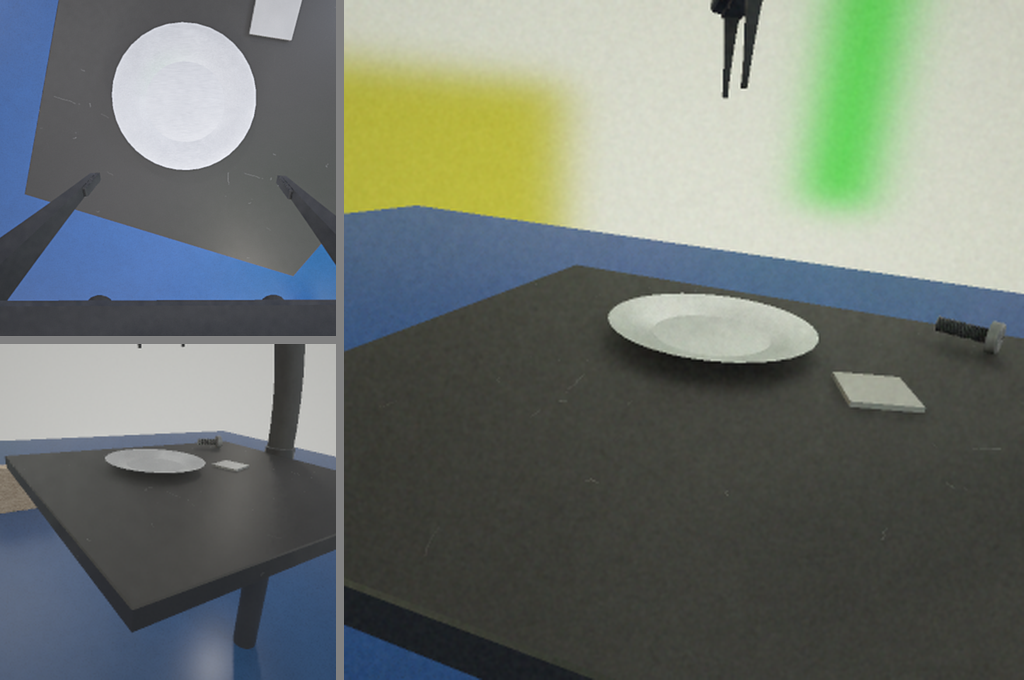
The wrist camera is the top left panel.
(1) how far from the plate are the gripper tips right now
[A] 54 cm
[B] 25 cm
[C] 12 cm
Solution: [B] 25 cm
